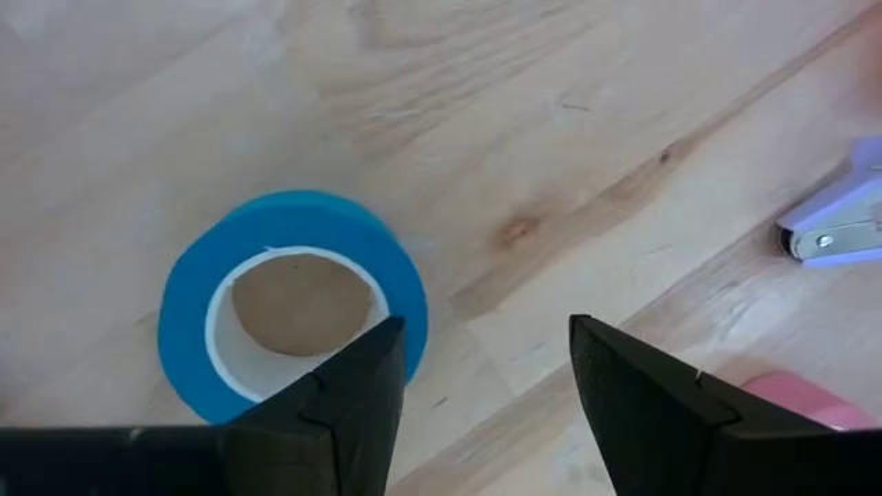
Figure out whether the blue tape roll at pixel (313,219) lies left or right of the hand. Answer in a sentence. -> To center on the blue tape roll at pixel (313,219), the arm must translate left.
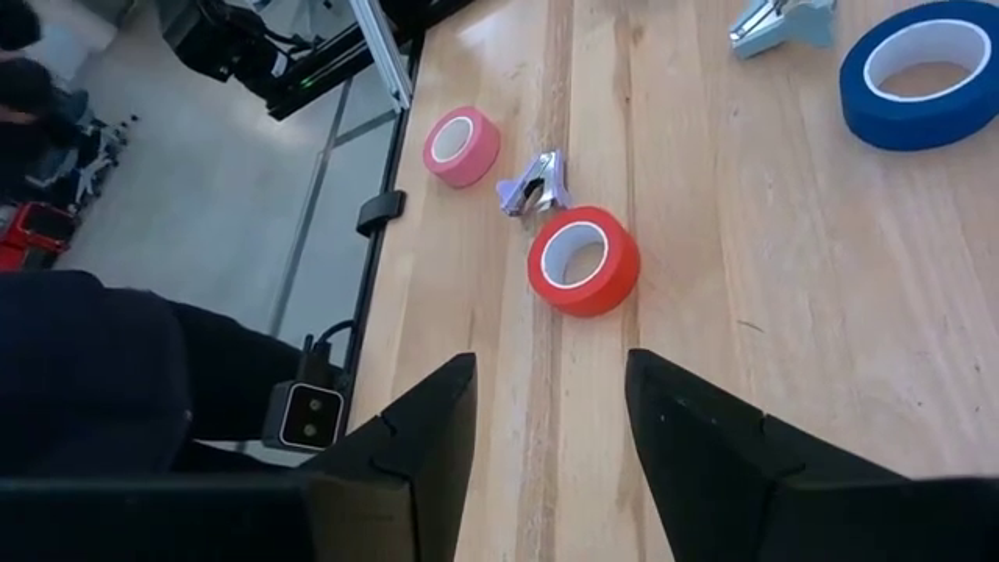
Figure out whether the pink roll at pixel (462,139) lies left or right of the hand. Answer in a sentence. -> To center on the pink roll at pixel (462,139), the arm must translate left.
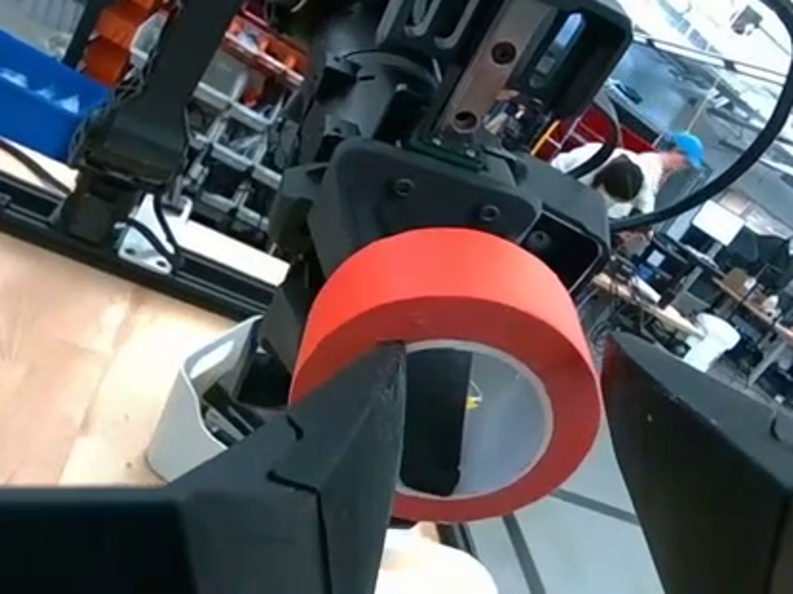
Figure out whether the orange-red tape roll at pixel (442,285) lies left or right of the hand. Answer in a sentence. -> To center on the orange-red tape roll at pixel (442,285), the arm must translate left.
